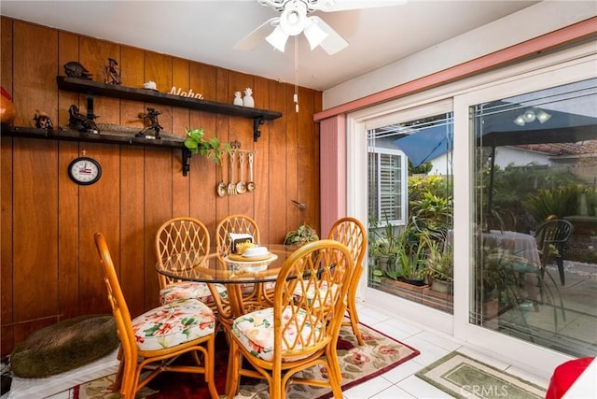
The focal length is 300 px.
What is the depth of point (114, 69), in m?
2.359
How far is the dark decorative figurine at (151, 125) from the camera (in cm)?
248.4
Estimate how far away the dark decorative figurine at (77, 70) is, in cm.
218.2
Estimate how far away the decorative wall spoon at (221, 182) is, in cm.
295.7
